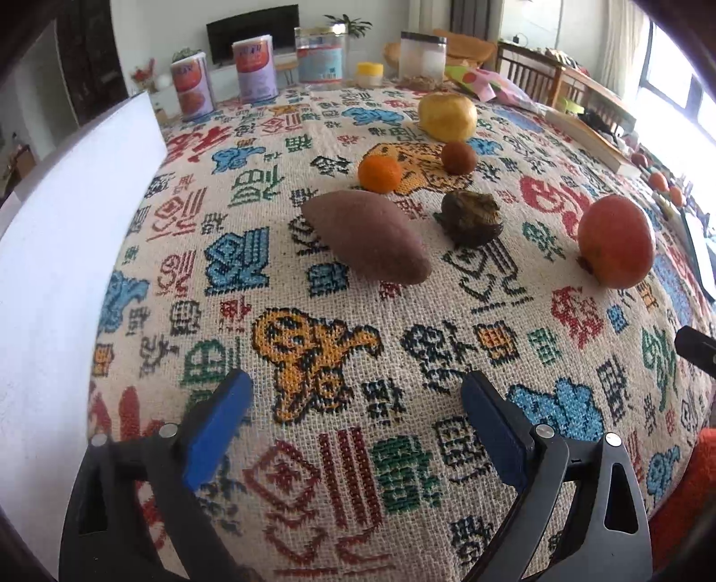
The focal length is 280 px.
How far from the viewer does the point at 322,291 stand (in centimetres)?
14.3

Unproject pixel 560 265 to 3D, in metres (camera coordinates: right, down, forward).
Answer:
(0.145, -0.022, 0.154)

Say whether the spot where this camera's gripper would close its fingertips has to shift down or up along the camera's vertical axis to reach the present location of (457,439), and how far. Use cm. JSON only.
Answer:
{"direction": "down", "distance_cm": 2.6}

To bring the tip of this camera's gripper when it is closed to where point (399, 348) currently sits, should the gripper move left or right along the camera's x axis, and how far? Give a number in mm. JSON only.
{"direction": "right", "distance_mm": 21}

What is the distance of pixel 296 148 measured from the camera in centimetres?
23.7

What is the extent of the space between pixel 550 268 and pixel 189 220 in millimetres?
265

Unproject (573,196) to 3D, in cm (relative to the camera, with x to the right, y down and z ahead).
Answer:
(23.3, -10.5, 21.0)

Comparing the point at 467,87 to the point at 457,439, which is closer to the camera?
the point at 457,439

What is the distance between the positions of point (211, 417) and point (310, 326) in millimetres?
67

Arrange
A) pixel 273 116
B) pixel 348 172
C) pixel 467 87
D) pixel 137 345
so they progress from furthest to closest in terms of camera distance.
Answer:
pixel 467 87
pixel 273 116
pixel 348 172
pixel 137 345

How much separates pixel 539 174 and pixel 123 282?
0.391m

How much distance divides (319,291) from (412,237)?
0.181 feet

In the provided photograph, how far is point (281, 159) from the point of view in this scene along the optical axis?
0.226m

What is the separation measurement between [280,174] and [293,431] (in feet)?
0.636

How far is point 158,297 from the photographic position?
0.141m

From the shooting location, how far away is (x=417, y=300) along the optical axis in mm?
139

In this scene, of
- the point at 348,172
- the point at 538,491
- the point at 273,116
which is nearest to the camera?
the point at 538,491

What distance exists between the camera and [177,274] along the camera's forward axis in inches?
5.96

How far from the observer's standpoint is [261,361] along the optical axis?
0.121 metres

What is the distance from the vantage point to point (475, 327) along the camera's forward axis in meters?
0.129

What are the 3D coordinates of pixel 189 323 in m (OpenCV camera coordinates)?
(-0.090, 0.015, 0.132)

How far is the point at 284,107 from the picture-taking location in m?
0.324

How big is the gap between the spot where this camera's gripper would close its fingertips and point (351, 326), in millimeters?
20

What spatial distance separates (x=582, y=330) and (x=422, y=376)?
0.111m

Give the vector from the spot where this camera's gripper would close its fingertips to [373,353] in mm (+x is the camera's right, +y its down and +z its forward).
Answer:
(9, -9, -8)

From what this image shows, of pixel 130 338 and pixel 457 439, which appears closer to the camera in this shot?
pixel 457 439

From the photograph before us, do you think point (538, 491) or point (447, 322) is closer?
point (538, 491)
